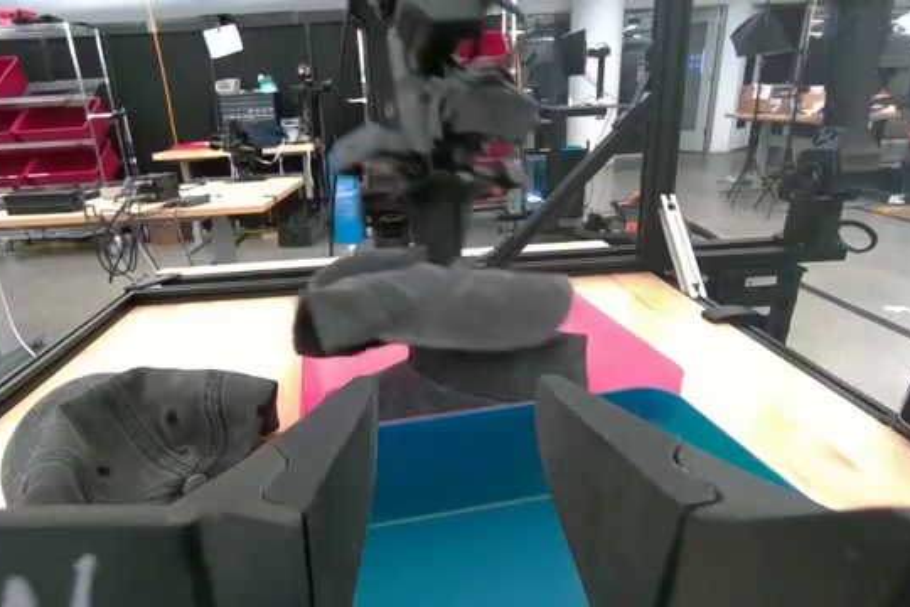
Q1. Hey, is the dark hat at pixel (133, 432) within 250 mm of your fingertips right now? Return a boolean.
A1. False

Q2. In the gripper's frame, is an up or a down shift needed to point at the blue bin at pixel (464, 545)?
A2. Down.

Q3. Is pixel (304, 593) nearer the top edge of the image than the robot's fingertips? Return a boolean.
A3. False.

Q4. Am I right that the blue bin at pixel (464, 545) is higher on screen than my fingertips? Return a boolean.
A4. False.

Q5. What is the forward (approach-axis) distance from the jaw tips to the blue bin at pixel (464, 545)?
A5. 152 mm.

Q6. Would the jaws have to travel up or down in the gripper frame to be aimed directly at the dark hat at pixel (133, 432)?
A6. Down.

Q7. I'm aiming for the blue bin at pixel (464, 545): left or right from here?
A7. Right.

